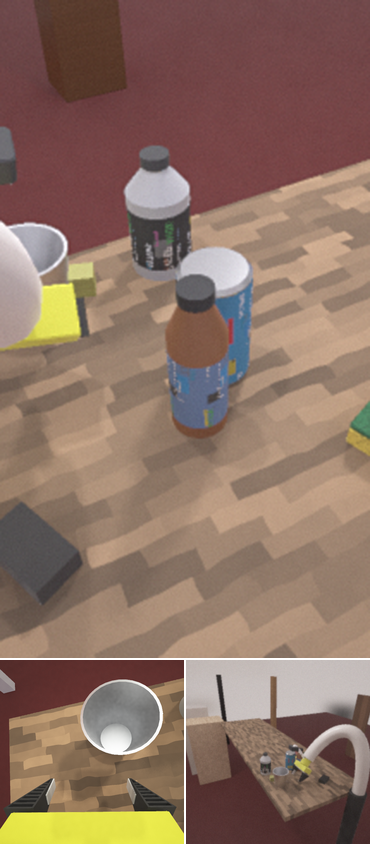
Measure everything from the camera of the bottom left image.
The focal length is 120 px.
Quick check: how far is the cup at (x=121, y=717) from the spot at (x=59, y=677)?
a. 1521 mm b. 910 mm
a

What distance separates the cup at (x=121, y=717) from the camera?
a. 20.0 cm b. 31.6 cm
a

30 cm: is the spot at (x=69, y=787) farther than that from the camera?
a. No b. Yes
a

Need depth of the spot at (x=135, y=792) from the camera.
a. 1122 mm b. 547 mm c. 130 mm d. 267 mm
c

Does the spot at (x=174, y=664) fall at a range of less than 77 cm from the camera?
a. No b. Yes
a

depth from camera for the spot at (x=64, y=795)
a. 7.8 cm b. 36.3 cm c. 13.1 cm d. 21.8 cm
d

